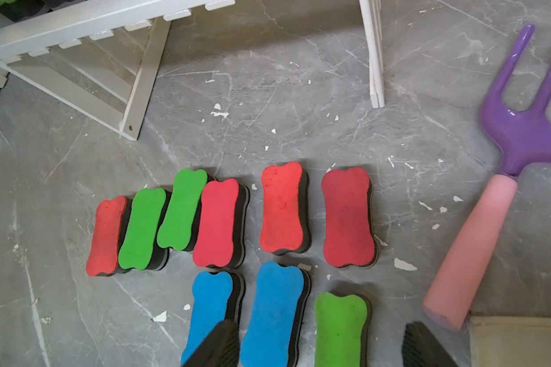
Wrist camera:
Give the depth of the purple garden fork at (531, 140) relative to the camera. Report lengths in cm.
about 21.7 centimeters
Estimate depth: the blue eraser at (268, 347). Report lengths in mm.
about 213 millimeters
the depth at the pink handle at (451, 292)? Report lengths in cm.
about 19.0 centimeters
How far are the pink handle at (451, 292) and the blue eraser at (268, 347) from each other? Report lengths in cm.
about 13.1 centimeters
